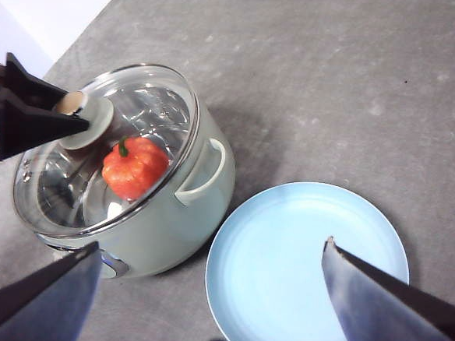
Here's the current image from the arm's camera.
Q: In the wrist camera image, does the plate at pixel (x=308, y=269) need to be moved right or left to be at the lid?
A: Left
Q: Considering only the vertical axis of the image, is the plate at pixel (x=308, y=269) down or up from the steamer?
A: Down
Q: Toward the steamer: must the plate at pixel (x=308, y=269) shift left or right in the frame?
A: Left
Q: Which way should the gripper move sideways to get away from the orange-red pumpkin, left or right?
A: Right
Q: In the wrist camera image, which vertical direction is the orange-red pumpkin from the lid? Reply with down or up.
A: Down
